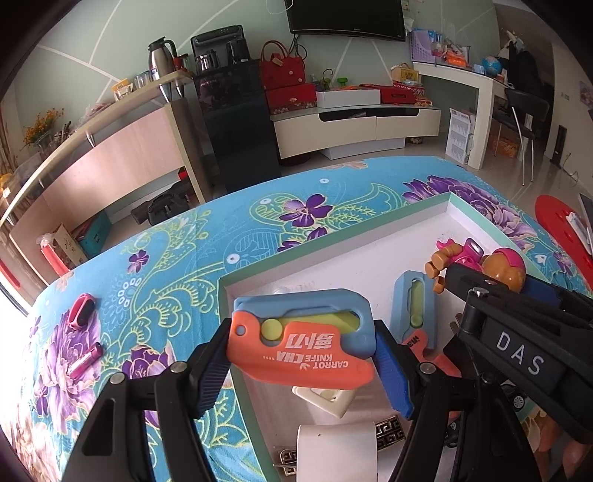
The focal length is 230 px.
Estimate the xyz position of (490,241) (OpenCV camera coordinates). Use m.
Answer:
(0.223, -0.024, 0.199)

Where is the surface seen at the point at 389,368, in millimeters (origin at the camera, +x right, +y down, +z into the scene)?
(36, 43, 79)

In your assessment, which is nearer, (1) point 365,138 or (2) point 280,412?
(2) point 280,412

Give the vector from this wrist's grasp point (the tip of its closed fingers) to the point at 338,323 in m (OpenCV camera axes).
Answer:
(0.018, -0.005, -0.025)

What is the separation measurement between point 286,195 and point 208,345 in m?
0.259

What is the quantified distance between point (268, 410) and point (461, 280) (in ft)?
0.512

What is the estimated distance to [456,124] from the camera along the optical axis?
1.130 m

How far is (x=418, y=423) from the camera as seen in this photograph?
1.81 inches

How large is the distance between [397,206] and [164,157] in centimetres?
132.7

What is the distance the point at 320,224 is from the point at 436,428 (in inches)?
9.60

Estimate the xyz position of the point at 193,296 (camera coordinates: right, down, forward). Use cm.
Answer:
(-11.5, 3.7, 22.2)

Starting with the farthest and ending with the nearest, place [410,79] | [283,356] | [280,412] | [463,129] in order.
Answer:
[410,79], [463,129], [280,412], [283,356]

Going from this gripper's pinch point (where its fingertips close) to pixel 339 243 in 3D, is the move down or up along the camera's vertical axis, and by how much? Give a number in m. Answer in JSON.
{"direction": "up", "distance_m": 0.053}

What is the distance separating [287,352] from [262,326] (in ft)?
0.056

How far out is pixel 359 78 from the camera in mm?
1255

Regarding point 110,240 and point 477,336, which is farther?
point 110,240

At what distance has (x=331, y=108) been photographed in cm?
111.6

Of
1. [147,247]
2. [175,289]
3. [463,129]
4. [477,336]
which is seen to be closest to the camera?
[477,336]

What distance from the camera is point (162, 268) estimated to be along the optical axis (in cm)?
25.2

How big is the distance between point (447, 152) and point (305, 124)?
1.146 metres

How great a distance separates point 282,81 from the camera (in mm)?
1033

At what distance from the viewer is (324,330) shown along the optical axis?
10.2cm

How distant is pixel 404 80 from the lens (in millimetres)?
1230

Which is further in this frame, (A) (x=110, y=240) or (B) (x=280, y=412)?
(A) (x=110, y=240)

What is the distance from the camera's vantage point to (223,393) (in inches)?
6.05

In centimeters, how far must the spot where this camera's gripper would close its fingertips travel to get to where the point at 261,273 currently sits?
9.0

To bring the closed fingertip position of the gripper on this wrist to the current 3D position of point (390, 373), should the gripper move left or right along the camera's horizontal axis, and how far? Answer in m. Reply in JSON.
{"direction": "right", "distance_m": 0.036}
